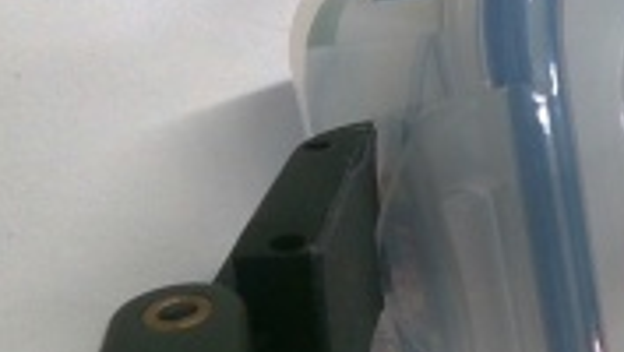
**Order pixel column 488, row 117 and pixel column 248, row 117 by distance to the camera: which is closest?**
Pixel column 488, row 117.

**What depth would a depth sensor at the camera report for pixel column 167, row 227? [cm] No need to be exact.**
13 cm.

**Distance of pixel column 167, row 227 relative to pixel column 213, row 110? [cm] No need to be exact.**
2 cm.

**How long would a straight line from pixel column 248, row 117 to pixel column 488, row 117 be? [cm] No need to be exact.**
6 cm.

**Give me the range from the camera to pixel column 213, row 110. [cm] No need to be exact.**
14 cm.

